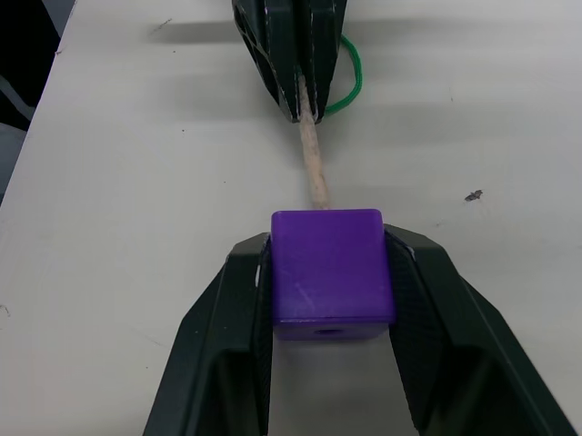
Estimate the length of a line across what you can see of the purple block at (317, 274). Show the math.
True size ≈ 2.6 cm
Edge pixels: (273, 276), (388, 273)
Apparent size = sqrt((388 - 273)^2 + (276 - 273)^2) = 115 px
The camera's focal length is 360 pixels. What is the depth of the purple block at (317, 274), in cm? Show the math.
Depth = focal length * true size / apparent size = 360 * 2.6 / 115 = 8.1 cm
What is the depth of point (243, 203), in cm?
11.7
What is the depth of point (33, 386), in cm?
9.4
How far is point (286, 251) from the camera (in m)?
0.084
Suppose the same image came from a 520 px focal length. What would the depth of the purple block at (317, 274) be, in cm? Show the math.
Depth = focal length * true size / apparent size = 520 * 2.6 / 115 = 11.8 cm
